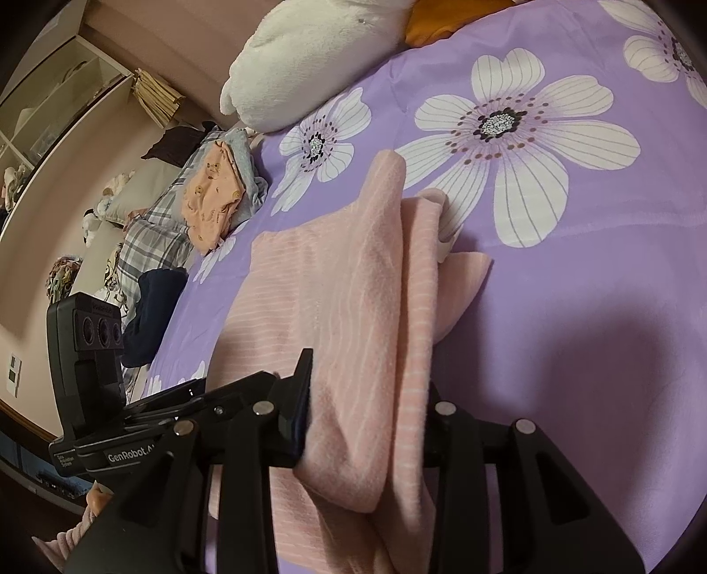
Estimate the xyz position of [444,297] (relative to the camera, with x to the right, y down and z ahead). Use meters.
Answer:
(0.044, 0.004, 0.129)

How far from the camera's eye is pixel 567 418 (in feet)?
0.241

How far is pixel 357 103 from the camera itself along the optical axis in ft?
1.034

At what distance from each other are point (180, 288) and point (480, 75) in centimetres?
81.4

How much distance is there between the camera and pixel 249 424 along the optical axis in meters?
0.070

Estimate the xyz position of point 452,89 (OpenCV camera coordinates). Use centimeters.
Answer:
(11.3, -23.0, 23.6)

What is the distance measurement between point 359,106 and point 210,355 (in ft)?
1.298

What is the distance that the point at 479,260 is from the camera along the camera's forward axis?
13.1 cm

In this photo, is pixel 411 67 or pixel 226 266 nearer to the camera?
pixel 411 67

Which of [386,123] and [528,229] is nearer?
[528,229]

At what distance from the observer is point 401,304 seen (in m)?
0.095

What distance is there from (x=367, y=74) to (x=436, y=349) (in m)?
0.387

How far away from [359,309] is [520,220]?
0.110m

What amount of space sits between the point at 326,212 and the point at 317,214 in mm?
17

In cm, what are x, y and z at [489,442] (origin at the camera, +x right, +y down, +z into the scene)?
(4.0, 4.6, 6.5)

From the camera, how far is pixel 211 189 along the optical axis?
1.710 feet

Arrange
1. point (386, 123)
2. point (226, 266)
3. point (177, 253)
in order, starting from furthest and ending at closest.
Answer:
point (177, 253) > point (226, 266) > point (386, 123)

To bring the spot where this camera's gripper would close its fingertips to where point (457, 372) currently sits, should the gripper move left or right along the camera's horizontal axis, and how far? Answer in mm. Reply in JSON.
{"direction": "right", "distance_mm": 48}

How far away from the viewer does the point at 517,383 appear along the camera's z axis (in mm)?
96

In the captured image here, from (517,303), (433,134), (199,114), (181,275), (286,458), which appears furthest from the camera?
(199,114)

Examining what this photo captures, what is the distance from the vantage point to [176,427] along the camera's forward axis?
0.208 feet

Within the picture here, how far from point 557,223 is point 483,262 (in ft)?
0.165

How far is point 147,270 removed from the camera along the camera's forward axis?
761 millimetres

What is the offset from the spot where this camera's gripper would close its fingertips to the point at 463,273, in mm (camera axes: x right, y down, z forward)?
(54, -44, 1)

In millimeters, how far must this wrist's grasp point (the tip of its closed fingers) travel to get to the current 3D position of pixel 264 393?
56

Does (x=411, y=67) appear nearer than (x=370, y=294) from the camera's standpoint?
No

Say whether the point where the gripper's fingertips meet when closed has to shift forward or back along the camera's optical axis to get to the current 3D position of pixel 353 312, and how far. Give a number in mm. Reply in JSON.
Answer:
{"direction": "back", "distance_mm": 36}
